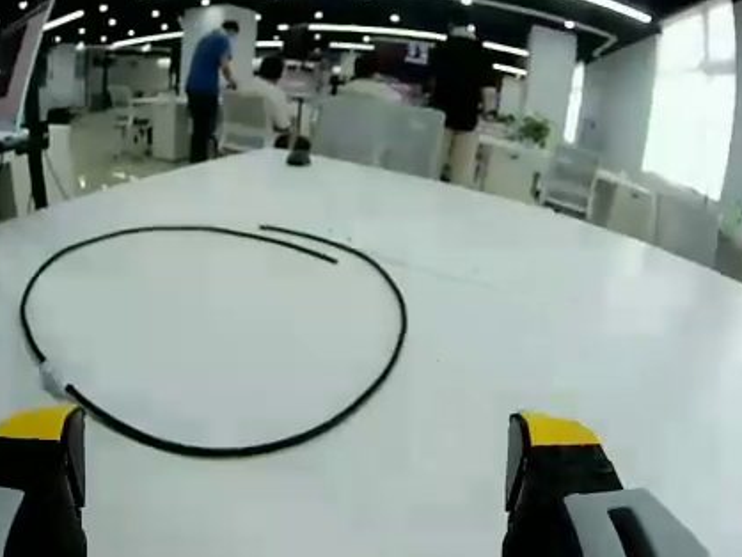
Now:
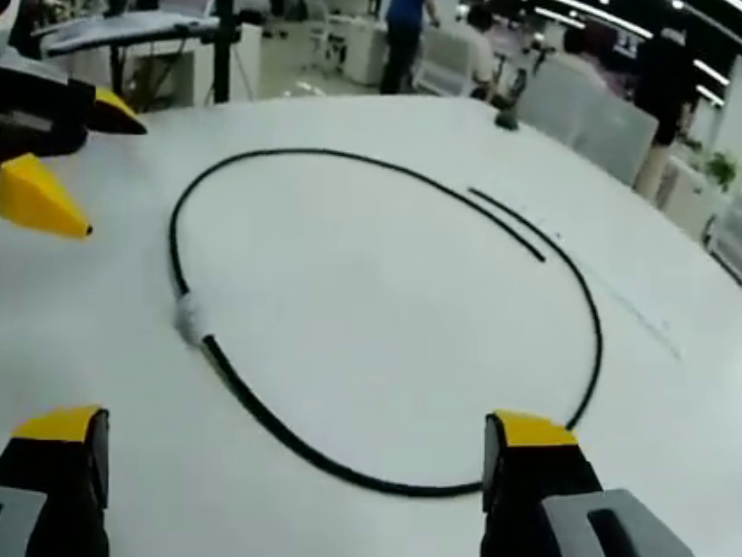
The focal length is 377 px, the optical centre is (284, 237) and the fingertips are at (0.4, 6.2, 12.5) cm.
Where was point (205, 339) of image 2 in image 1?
[67, 389]
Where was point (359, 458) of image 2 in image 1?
[213, 438]
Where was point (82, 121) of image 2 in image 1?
out of view
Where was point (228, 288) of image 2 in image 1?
[77, 349]
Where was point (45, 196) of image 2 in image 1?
out of view
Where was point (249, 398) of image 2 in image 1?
[112, 421]
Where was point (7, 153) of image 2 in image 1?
out of view
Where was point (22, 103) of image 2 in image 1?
out of view
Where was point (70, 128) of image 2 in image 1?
out of view
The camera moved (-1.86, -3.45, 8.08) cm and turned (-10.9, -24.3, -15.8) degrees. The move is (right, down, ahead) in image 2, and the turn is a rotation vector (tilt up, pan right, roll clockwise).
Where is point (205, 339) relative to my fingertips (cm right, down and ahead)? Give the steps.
Same point in image 1: (67, 389)
Lens distortion: too large to triangulate
Estimated depth ≈ 22.6 cm
Right of the camera ≈ -4.9 cm
Down from the camera ≈ 6.4 cm
From the fingertips = (right, down, depth) - fingertips = (-4.9, 6.4, 22.6) - (0.4, 6.2, 12.5) = (-5.3, 0.2, 10.1) cm
If I closed now, would that point be between the fingertips? no
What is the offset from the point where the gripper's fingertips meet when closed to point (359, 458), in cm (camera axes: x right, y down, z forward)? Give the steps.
Same point in image 1: (213, 438)
Lens distortion: too large to triangulate
Estimated depth ≈ 17.8 cm
Right of the camera ≈ 4.1 cm
Down from the camera ≈ 12.1 cm
From the fingertips = (right, down, depth) - fingertips = (4.1, 12.1, 17.8) - (0.4, 6.2, 12.5) = (3.7, 5.9, 5.3) cm
If I closed now, would that point be between the fingertips? no
